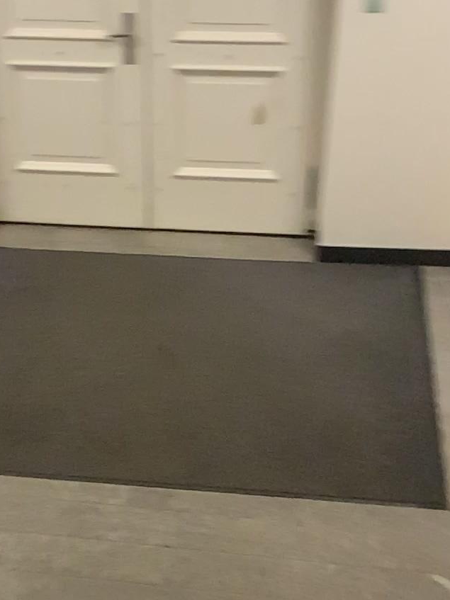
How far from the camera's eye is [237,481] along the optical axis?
420 cm

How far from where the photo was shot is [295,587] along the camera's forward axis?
3709 mm

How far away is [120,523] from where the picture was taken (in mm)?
3974

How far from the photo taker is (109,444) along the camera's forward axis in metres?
4.40

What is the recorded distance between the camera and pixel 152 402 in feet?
15.4
